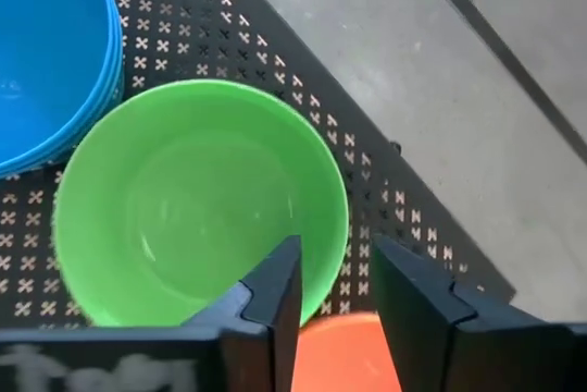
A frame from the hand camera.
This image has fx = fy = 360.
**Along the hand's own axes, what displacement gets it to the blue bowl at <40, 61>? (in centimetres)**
left by 15.2 cm, up by 5.6 cm, forward by 10.0 cm

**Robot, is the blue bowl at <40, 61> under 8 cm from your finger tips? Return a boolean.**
false

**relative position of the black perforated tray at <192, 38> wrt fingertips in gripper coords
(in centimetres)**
left by 8.0 cm, up by 6.8 cm, forward by 12.8 cm

